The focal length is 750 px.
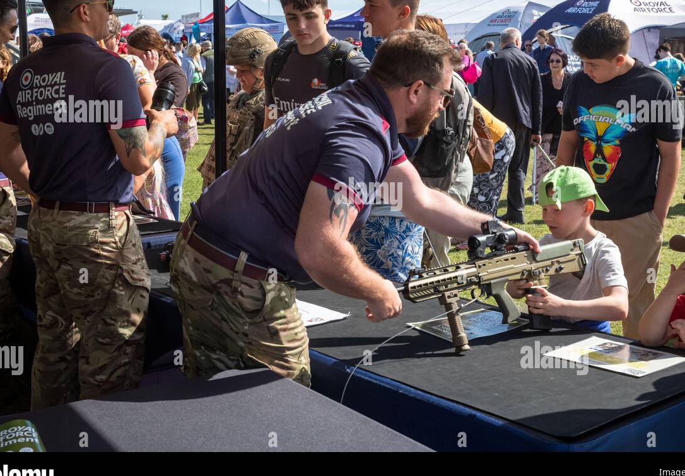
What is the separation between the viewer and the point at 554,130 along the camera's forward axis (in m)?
8.48

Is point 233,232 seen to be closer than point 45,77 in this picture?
Yes

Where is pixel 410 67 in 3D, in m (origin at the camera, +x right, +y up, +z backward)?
(0.19, 0.47, -2.04)

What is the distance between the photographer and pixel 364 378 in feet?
7.10

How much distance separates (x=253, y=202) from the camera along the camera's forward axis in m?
2.05

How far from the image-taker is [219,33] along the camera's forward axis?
3596mm

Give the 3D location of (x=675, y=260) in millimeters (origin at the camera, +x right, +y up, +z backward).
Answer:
(2881, -192, -6361)

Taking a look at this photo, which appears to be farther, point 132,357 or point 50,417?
point 132,357

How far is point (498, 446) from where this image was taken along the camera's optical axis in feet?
5.86

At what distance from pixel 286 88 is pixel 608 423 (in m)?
2.57

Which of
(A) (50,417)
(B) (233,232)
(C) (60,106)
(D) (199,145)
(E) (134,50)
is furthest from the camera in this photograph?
(D) (199,145)

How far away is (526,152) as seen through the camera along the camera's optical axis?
25.9 feet

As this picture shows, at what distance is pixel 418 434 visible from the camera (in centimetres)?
201

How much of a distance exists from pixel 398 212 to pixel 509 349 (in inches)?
37.8

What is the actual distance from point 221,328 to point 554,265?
1.09 metres

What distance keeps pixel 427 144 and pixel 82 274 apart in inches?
64.2

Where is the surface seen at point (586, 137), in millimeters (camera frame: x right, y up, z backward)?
(1195, 492, -3606)

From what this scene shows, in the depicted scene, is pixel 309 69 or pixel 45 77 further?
pixel 309 69

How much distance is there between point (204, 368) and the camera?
2.19 metres

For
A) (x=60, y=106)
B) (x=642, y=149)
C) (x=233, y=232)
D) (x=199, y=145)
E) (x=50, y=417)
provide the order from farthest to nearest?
(x=199, y=145) → (x=642, y=149) → (x=60, y=106) → (x=233, y=232) → (x=50, y=417)

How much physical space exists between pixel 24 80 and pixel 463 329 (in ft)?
6.15

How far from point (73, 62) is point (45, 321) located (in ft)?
3.36

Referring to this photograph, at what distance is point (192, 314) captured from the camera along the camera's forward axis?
7.14ft
